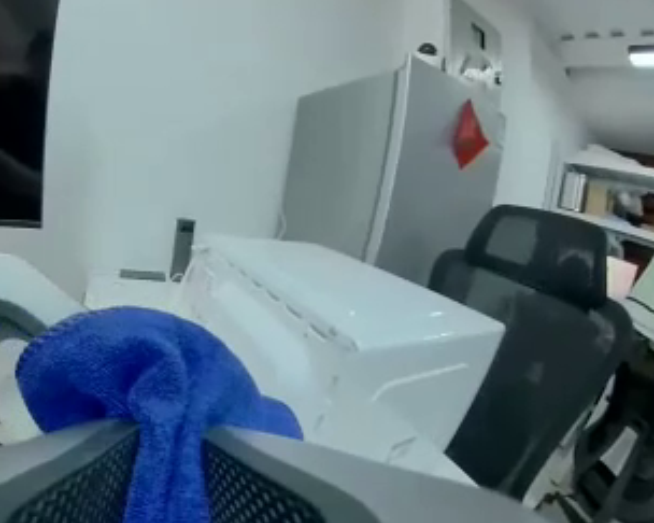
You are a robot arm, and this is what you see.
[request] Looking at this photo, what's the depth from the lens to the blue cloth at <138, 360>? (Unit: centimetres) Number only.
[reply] 9.3
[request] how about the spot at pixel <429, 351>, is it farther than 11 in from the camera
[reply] Yes.
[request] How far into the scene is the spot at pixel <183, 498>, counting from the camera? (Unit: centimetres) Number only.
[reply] 8.6
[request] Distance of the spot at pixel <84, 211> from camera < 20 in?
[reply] No.
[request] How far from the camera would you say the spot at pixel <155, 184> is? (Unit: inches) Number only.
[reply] 38.5
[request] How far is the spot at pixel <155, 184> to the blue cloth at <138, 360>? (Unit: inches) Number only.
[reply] 41.8
